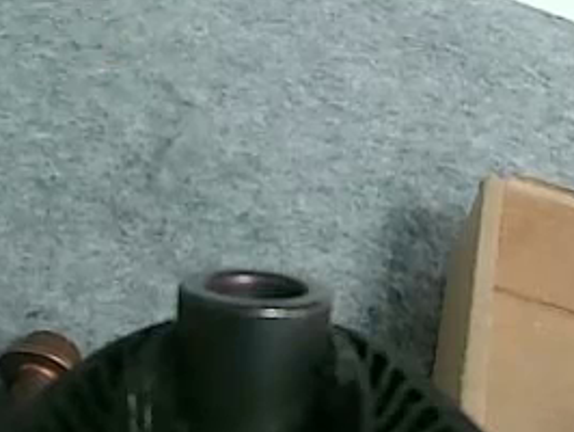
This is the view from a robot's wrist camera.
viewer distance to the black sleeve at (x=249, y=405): 11.8 cm
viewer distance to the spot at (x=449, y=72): 38.7 cm
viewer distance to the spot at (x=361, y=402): 11.3 cm
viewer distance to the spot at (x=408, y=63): 38.6 cm
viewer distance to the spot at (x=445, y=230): 31.6 cm
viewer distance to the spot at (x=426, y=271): 30.0 cm
